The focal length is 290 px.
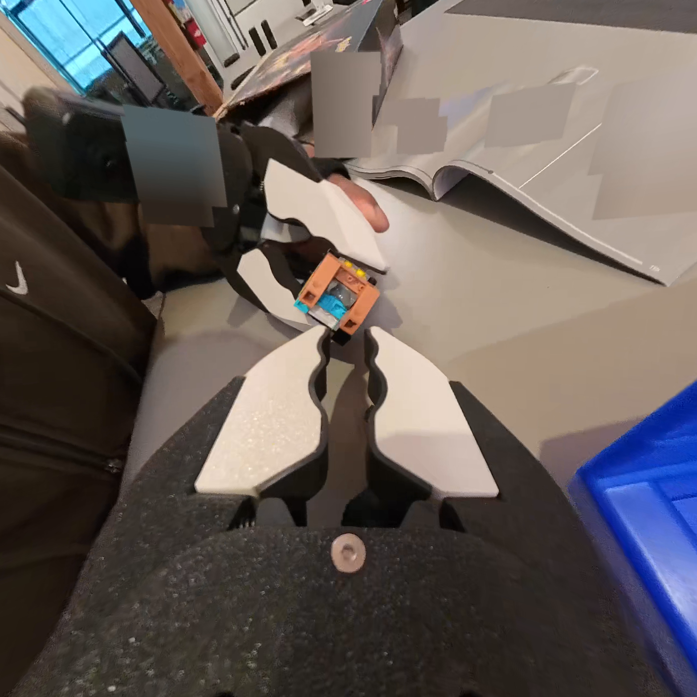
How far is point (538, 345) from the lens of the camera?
16.1cm

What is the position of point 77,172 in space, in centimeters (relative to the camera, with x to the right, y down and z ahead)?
(-12.8, -8.3, 13.8)

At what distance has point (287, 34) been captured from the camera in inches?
68.61

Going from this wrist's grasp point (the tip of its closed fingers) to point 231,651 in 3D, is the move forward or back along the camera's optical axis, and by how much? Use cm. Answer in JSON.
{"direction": "back", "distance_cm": 10.5}

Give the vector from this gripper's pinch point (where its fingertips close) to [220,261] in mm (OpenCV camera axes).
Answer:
(-91, -54, 65)

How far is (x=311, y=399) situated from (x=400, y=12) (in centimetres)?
545.9

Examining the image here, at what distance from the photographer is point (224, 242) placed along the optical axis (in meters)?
0.197

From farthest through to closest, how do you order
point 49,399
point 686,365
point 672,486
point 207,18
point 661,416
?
point 207,18, point 49,399, point 686,365, point 672,486, point 661,416

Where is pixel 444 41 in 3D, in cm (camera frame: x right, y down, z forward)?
(14.6, -46.4, 44.2)

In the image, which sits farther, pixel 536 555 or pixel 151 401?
pixel 151 401

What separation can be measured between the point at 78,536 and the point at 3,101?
3485 mm

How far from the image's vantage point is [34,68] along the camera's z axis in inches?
101.11

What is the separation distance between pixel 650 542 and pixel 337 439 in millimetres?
135

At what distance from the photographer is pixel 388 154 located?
324 mm

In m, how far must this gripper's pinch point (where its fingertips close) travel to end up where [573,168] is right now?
0.186

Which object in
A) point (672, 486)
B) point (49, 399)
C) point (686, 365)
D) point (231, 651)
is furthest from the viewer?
point (49, 399)

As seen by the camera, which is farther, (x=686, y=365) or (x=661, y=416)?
(x=686, y=365)

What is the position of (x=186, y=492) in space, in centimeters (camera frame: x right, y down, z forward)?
(-3.5, 3.1, 6.2)

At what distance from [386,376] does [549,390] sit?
10.3cm

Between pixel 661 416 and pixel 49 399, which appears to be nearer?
pixel 661 416

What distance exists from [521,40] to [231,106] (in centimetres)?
37.9

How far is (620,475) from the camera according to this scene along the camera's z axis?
0.081 m

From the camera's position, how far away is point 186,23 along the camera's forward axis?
2001 millimetres

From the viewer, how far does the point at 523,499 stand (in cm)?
6.3

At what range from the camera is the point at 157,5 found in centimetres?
187.5

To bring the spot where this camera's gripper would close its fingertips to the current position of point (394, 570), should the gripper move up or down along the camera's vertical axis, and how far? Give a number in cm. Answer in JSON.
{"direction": "down", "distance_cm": 4.5}

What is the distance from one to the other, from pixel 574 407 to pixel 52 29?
5.953m
